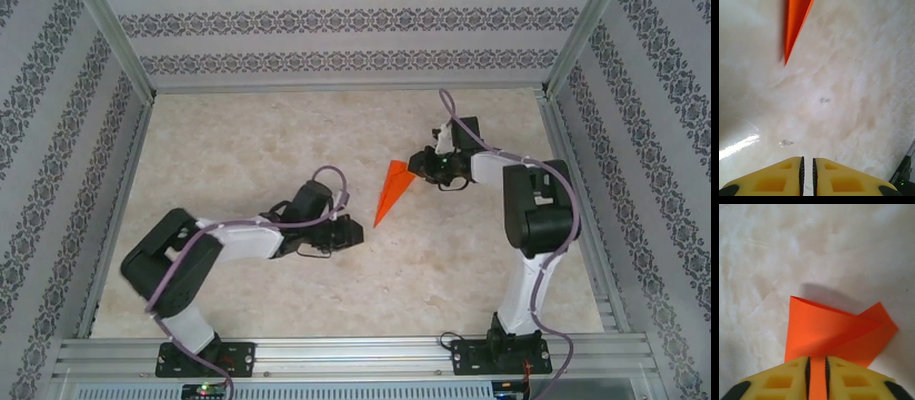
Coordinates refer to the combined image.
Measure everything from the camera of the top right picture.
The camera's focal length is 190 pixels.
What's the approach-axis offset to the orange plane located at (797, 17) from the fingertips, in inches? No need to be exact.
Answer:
Approx. 3in.
